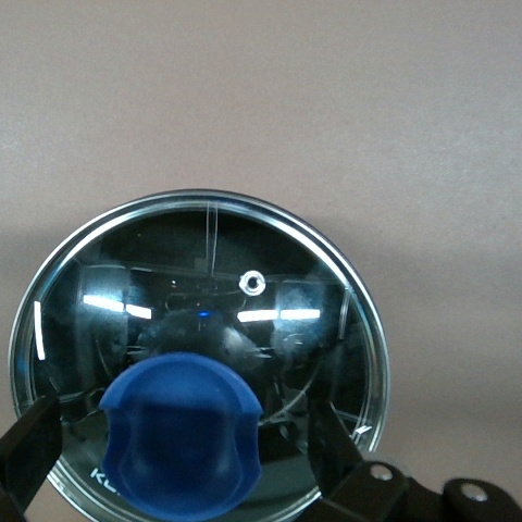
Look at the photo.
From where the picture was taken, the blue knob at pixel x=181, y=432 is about 148 millimeters away.
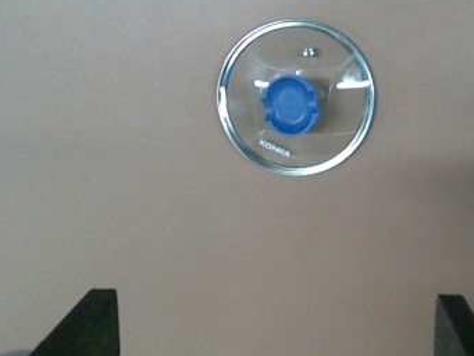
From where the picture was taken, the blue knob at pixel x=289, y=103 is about 546 millimeters away.
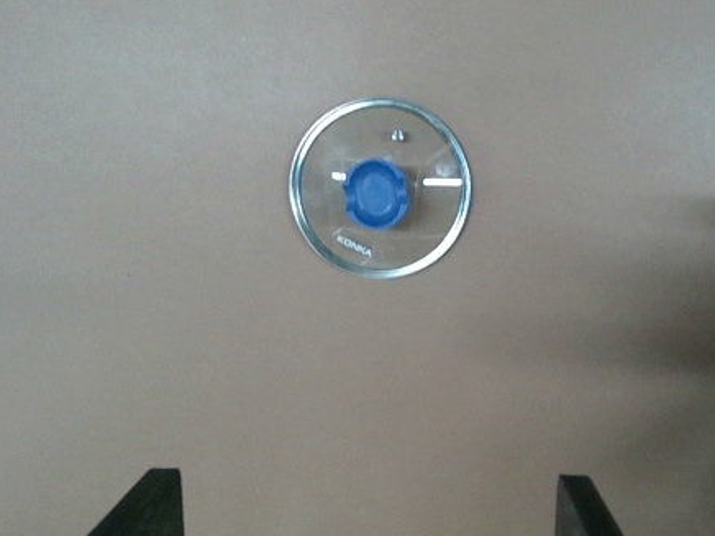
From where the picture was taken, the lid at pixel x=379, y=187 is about 559 millimeters away.
